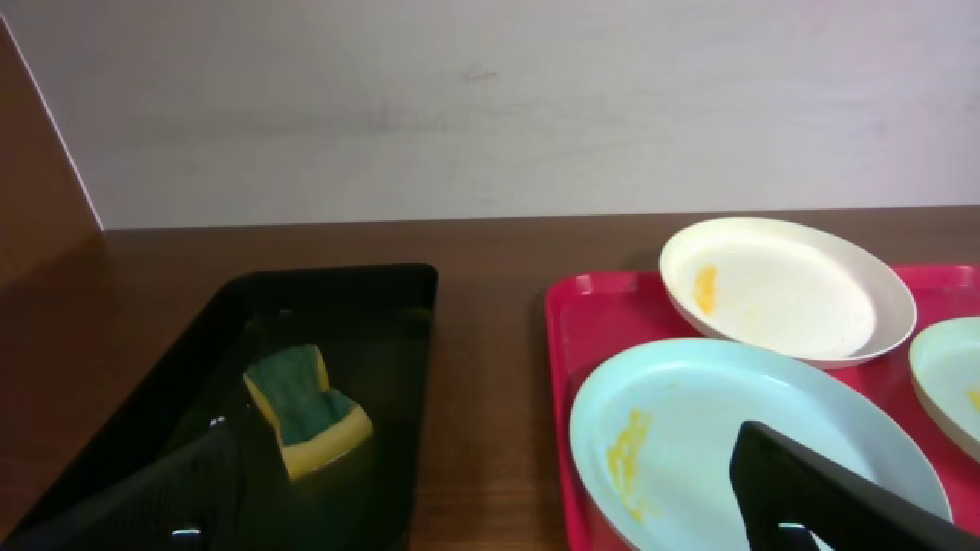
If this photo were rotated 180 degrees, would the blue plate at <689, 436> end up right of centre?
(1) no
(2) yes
(1)
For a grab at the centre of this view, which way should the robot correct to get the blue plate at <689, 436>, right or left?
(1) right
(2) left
(1)
